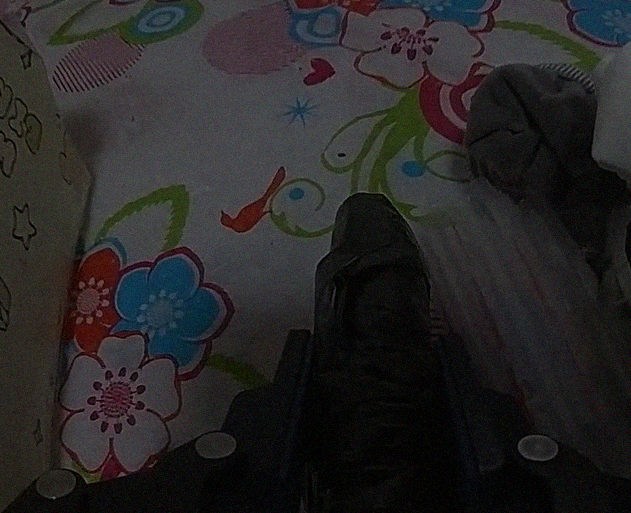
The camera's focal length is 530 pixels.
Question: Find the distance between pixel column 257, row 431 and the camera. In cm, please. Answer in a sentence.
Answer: It's about 8.7 cm away.

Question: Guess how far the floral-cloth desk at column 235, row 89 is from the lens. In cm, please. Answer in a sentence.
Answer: It's about 22.0 cm away.

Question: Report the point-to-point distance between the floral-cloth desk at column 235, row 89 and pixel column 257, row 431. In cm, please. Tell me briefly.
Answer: Estimated: 16.9 cm.

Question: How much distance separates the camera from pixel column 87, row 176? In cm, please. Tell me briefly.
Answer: Estimated at 18.9 cm.

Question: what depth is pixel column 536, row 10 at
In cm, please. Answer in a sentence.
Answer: That's 24.4 cm.

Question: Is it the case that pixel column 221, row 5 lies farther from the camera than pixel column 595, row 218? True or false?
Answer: True

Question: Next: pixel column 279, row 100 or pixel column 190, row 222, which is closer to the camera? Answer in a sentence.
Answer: I'd say pixel column 190, row 222.

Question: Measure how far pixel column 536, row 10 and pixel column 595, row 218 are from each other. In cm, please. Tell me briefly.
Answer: Straight line: 15.7 cm.

